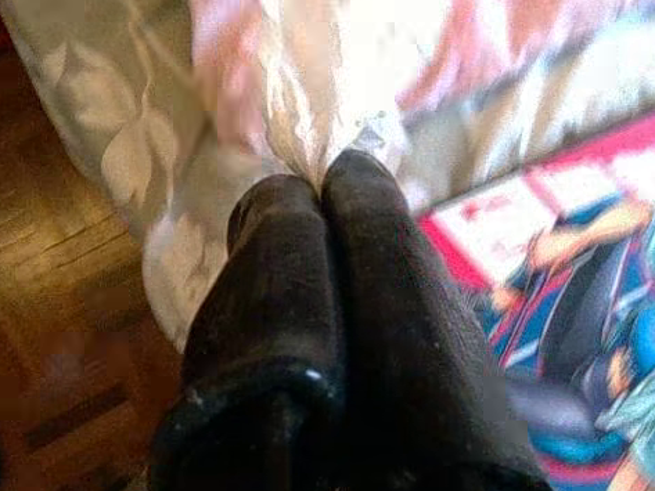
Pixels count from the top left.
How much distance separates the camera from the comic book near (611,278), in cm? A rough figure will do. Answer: 24 centimetres
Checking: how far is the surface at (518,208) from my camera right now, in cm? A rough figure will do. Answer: 23 centimetres
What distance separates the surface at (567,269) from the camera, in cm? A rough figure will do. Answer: 23 centimetres
